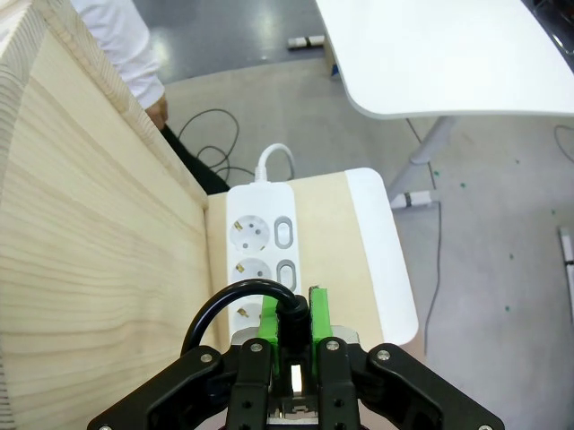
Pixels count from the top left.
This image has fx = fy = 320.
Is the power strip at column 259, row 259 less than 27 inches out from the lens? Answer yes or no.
Yes.
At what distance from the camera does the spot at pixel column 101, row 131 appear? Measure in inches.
5.7 inches.
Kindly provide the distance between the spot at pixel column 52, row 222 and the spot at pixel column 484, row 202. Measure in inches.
63.5 inches.
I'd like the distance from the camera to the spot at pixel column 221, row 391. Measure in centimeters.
9.7 centimeters.
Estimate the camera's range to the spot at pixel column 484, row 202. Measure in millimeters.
1343 millimeters.
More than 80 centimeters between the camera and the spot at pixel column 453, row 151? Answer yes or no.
Yes.
